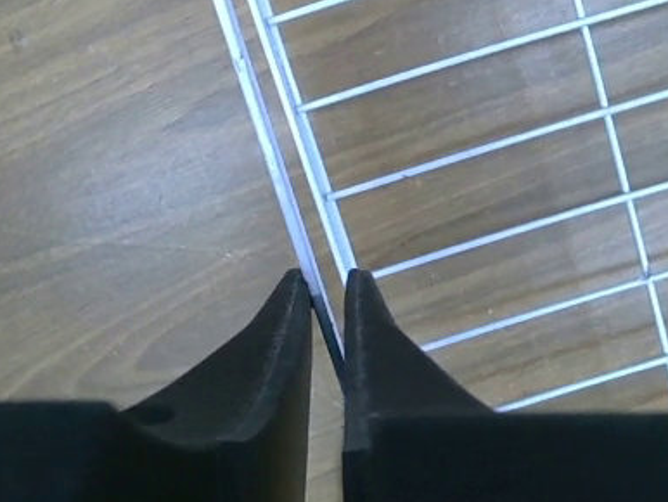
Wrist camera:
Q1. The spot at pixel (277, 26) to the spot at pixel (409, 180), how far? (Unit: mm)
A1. Roughly 71 mm

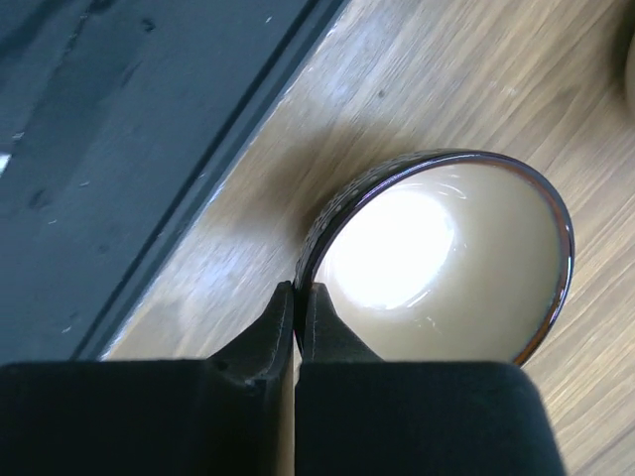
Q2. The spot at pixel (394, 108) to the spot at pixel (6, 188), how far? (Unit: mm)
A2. Roughly 164 mm

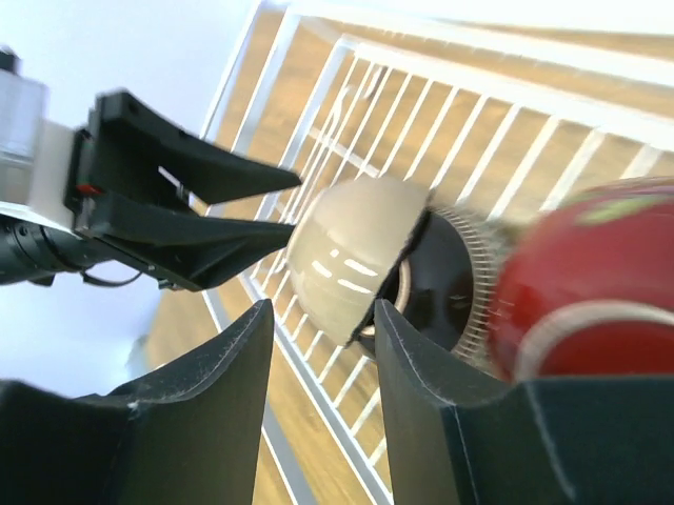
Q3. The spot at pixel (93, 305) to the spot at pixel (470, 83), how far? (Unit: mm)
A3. Roughly 824 mm

